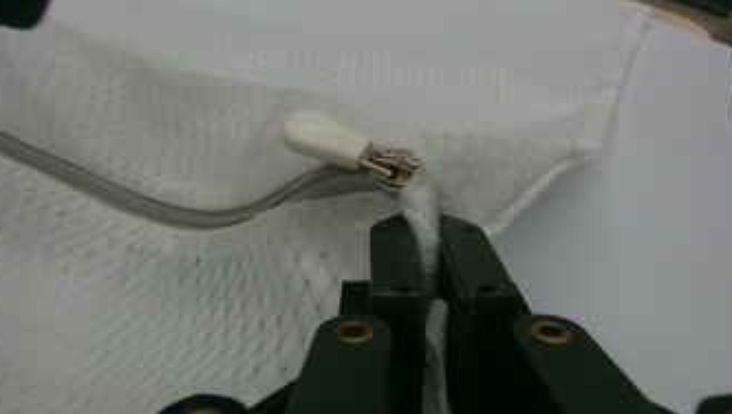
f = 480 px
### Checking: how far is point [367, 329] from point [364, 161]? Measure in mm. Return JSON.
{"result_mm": 39}

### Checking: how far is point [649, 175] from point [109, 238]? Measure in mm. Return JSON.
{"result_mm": 257}

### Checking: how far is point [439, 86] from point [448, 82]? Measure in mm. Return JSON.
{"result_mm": 7}

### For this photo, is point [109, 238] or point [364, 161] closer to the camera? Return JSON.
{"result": "point [364, 161]"}

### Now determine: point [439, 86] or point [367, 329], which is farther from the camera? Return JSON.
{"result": "point [439, 86]"}

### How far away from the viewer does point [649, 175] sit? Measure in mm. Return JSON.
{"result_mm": 250}

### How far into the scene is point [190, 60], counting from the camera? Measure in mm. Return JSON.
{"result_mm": 252}

